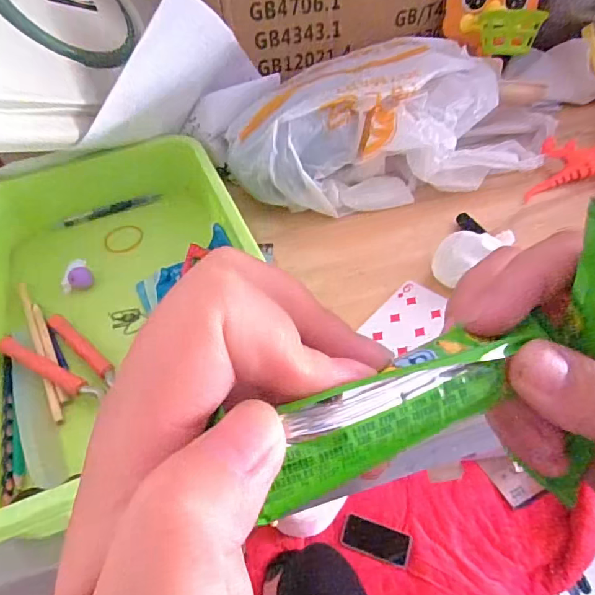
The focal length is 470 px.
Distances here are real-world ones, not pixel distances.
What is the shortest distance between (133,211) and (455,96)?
1.180 ft

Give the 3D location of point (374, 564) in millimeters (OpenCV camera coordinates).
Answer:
(174, 603, 1062)

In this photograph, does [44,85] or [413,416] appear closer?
[413,416]

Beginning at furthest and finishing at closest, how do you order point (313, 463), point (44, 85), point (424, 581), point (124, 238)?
point (424, 581), point (124, 238), point (44, 85), point (313, 463)

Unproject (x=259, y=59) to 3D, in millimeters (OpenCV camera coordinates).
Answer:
(-44, -277, 543)

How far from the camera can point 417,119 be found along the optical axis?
17.69 inches

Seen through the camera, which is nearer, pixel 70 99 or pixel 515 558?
pixel 70 99

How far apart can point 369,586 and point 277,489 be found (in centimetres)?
112.0

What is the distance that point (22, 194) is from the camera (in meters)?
0.479

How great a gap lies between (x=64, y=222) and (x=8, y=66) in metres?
0.156

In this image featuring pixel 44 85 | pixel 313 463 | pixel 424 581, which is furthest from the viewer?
pixel 424 581

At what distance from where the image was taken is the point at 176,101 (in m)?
0.494

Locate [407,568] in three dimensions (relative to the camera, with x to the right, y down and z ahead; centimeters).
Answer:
(24.5, 60.3, 105.1)

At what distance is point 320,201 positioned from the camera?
18.98 inches

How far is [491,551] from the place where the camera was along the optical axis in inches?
42.39

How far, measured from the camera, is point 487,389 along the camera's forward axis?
132mm

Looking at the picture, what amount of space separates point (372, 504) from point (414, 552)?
0.445 feet

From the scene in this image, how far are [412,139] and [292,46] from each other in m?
0.205

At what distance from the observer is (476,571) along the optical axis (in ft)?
3.480

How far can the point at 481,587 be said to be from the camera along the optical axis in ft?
3.367

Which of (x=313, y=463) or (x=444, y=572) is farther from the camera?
(x=444, y=572)

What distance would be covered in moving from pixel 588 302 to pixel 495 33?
1.610ft

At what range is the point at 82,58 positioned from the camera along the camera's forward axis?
458 mm
